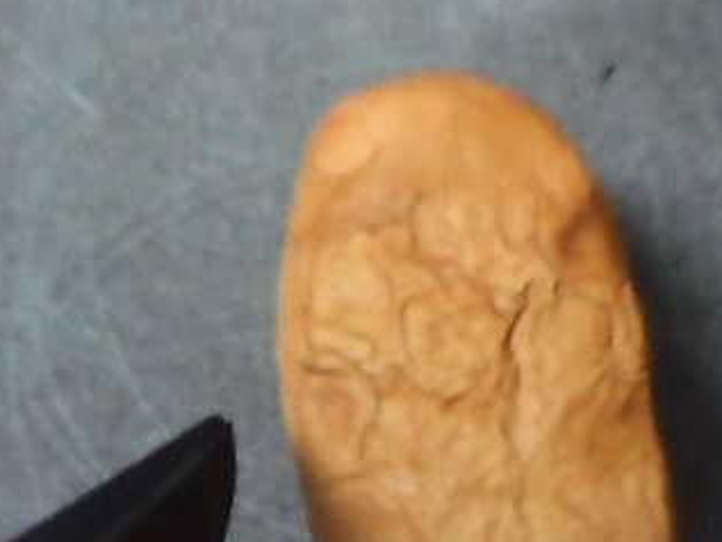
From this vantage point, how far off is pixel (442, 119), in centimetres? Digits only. 14.3
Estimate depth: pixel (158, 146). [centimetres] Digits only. 20.0
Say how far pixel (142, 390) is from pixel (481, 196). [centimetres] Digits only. 7.8
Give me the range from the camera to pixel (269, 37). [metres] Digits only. 0.203
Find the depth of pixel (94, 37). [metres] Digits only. 0.210
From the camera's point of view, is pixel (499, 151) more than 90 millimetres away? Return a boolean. true
